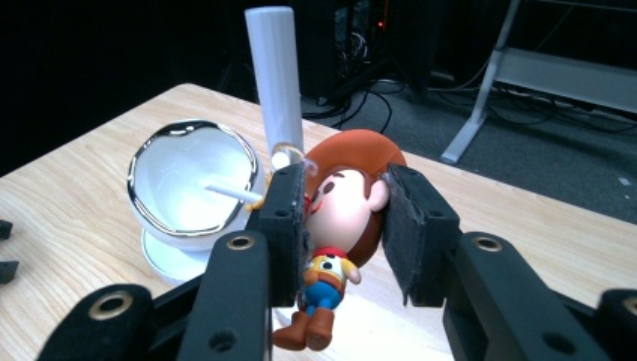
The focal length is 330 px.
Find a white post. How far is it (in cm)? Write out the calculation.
Location: (275, 74)
Endpoints: (257, 90), (297, 87)
Apparent size = √((297 - 257)² + (90 - 87)²) = 40 px
Physical size ≈ 1.9 cm
Distance from the camera = focal length · physical size / apparent size = 330 · 1.9 / 40 = 15.7 cm
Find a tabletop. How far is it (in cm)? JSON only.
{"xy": [68, 203], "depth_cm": 43.3}
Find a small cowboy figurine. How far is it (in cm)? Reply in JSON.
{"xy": [341, 226], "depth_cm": 9.5}
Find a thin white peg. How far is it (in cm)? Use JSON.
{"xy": [229, 190], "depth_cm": 20.4}
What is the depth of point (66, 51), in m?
0.983
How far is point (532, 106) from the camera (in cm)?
173.9
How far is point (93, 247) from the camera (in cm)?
37.7
